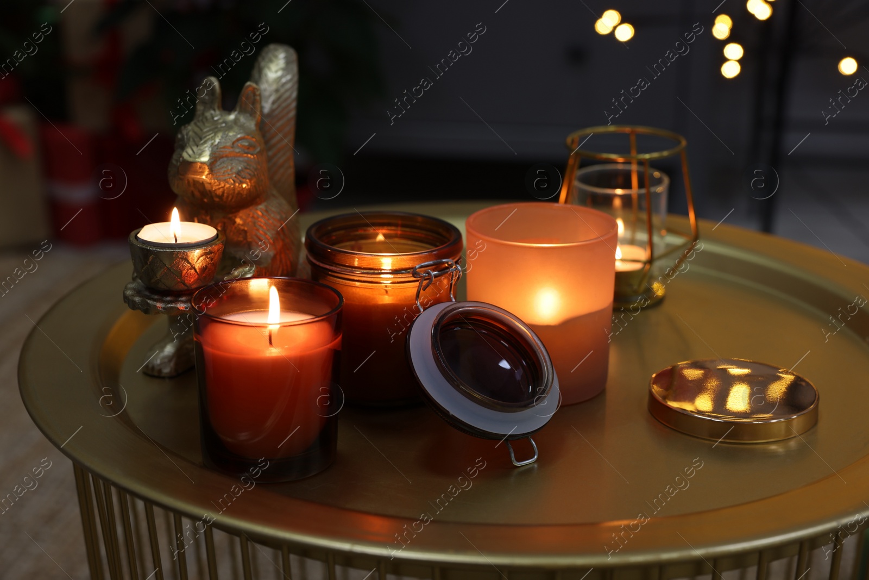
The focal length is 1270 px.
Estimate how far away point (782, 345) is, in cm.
73.1
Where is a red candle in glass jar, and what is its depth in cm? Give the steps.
Position in the image: (267, 370)
Edges: (263, 456), (270, 280)
Size in pixels = sqrt((270 - 263)**2 + (456 - 280)**2) = 176 px
True size ~ 7.9 cm
Depth = focal length * true size / size in pixels = 1270 * 7.9 / 176 = 57.0 cm
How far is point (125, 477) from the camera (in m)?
0.56
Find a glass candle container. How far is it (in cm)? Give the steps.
Position in the image: (551, 282)
Edges: (511, 204), (605, 385)
Size in pixels = sqrt((605 - 511)**2 + (385 - 204)**2) = 204 px
True size ~ 10.4 cm
Depth = focal length * true size / size in pixels = 1270 * 10.4 / 204 = 64.7 cm
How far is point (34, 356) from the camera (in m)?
0.67
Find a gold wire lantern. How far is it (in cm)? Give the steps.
Position in the image: (628, 207)
Edges: (606, 125), (661, 297)
Size in pixels = sqrt((661 - 606)**2 + (297 - 125)**2) = 181 px
True size ~ 11.6 cm
Depth = focal length * true size / size in pixels = 1270 * 11.6 / 181 = 81.4 cm
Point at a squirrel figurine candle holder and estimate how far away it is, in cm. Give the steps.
Position in the image: (234, 191)
Edges: (174, 375), (281, 44)
Size in pixels = sqrt((281 - 174)**2 + (375 - 44)**2) = 348 px
True size ~ 18.1 cm
Depth = focal length * true size / size in pixels = 1270 * 18.1 / 348 = 66.1 cm
